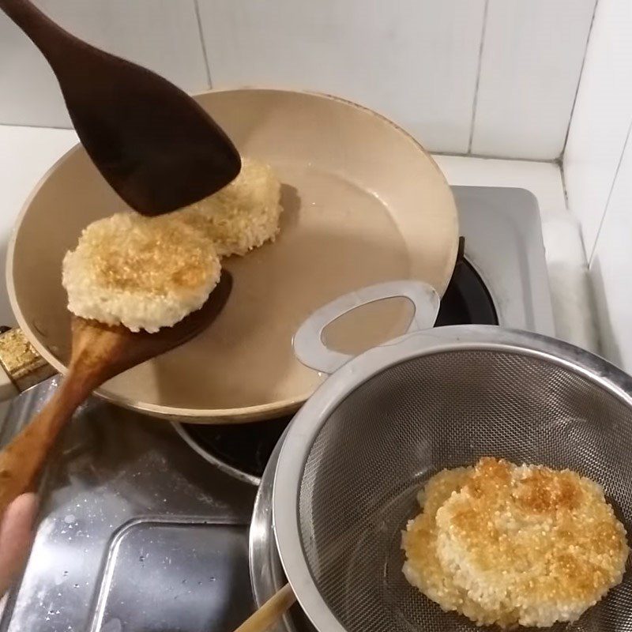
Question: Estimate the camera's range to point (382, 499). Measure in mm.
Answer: 679 millimeters

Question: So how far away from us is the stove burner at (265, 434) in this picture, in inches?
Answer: 28.8 inches

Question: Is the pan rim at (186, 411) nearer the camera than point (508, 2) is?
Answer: yes

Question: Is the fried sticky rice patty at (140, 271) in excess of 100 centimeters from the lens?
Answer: no

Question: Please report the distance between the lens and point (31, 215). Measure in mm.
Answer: 776 millimeters

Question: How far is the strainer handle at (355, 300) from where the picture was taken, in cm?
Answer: 64.7 centimeters

